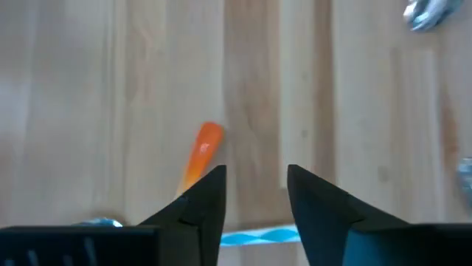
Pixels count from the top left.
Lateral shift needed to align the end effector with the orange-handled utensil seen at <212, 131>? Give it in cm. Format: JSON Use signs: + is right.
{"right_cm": -2.8}
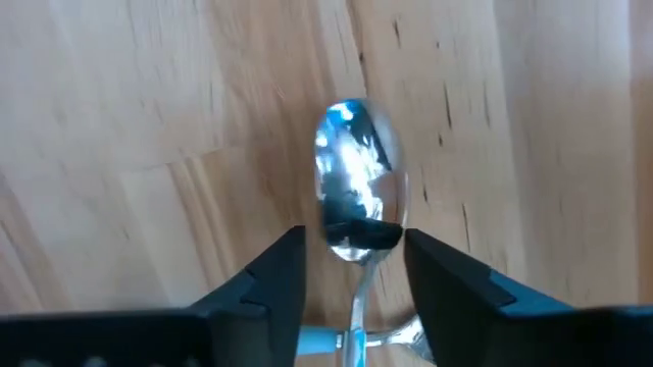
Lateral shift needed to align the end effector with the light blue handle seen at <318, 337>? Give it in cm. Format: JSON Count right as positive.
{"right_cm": -1.6}
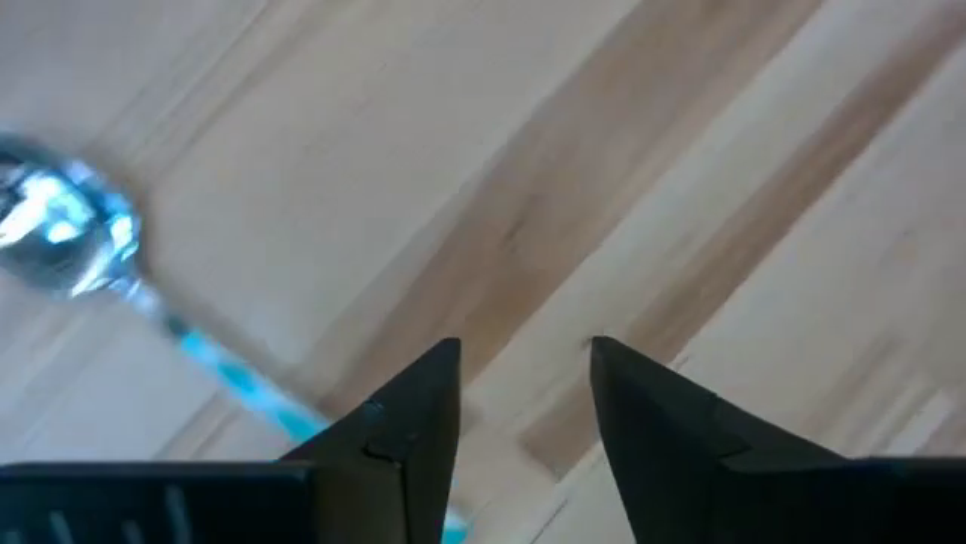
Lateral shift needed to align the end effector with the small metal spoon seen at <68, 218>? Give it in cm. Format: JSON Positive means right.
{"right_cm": -12.2}
